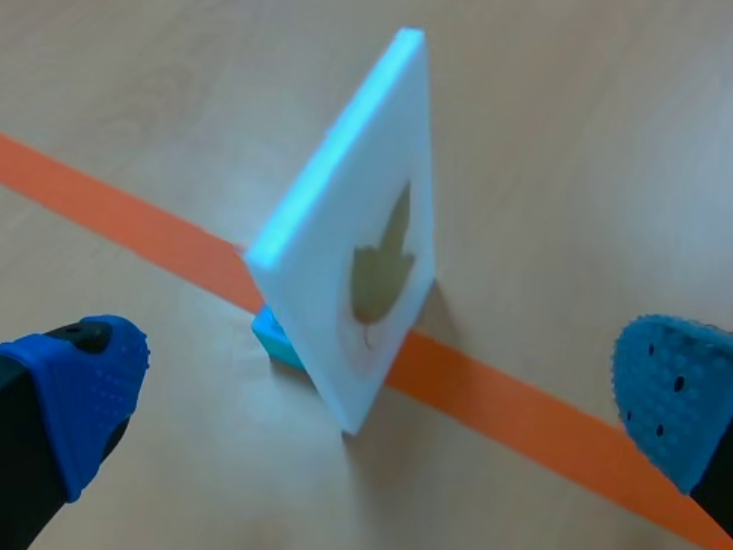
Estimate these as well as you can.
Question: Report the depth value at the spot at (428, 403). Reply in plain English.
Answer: The distance between the lens and the spot at (428, 403) is 0.172 metres.

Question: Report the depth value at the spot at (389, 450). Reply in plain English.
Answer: The distance between the lens and the spot at (389, 450) is 0.167 metres.

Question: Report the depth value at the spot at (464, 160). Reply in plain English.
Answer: The distance between the lens and the spot at (464, 160) is 0.216 metres.

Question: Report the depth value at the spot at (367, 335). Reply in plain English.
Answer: The distance between the lens and the spot at (367, 335) is 0.147 metres.

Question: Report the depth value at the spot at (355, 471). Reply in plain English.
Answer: The distance between the lens and the spot at (355, 471) is 0.165 metres.

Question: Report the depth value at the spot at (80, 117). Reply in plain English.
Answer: The distance between the lens and the spot at (80, 117) is 0.244 metres.

